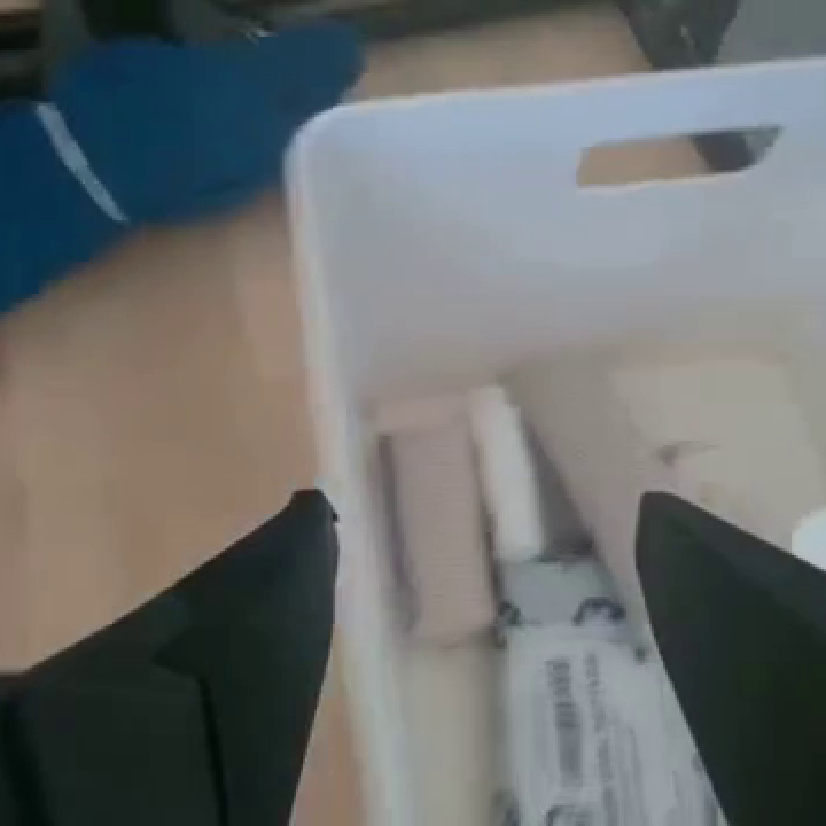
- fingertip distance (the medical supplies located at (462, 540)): 26.4cm
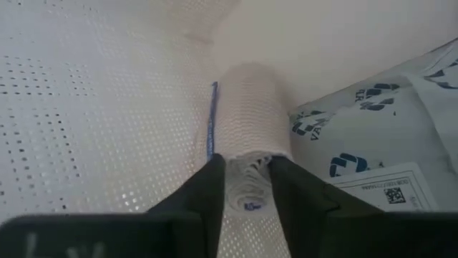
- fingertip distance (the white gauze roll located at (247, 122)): 2.2cm
